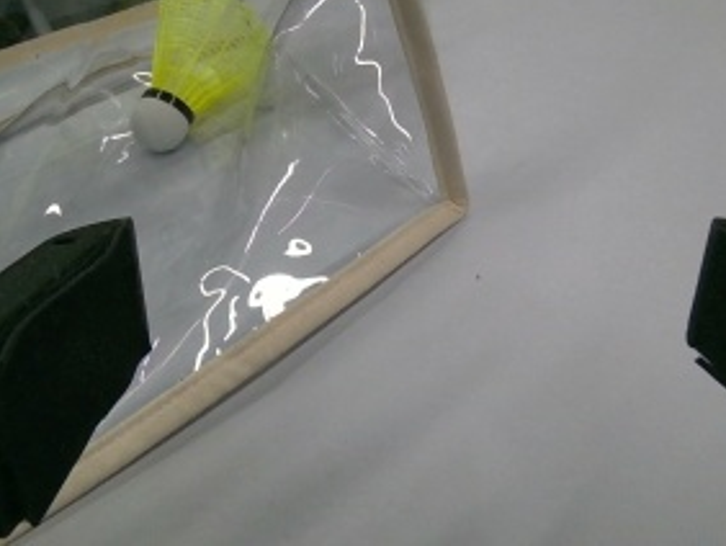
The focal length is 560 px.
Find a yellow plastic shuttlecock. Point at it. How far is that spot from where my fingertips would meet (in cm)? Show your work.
Where the fingertips would meet: pixel (428, 247), depth ≈ 11.2 cm
Yellow plastic shuttlecock: pixel (212, 34), depth ≈ 28.6 cm
Ahead = object depth - fingertip depth = 28.6 - 11.2 = 17.4 cm
Right of the fingertips ≈ -9.5 cm
Down from the fingertips ≈ -10.6 cm
Straight-line distance = √(ahead² + right² + down²) = √(17.4² + (-9.5)² + (-10.6)²) = 22.5 cm
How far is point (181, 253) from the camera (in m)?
0.218
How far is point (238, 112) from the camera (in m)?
0.293
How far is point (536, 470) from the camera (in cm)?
14.9
